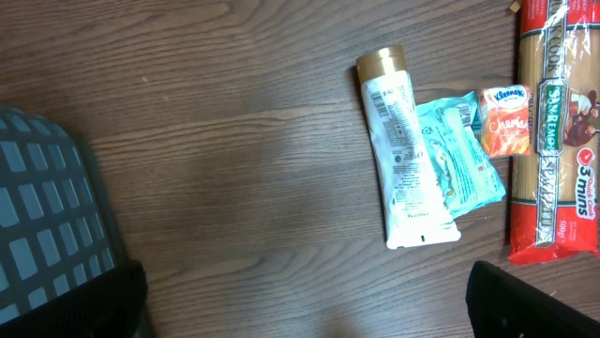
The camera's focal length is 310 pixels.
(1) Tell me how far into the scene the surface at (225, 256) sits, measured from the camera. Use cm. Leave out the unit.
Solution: 35.1
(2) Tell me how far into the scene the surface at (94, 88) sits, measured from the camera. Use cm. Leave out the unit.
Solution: 33.2
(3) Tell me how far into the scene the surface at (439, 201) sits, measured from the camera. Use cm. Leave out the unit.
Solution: 30.9
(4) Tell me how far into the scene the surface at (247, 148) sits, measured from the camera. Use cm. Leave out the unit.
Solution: 34.1
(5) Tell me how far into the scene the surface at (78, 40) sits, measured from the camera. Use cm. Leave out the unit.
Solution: 32.8
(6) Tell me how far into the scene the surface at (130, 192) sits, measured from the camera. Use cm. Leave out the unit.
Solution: 34.2
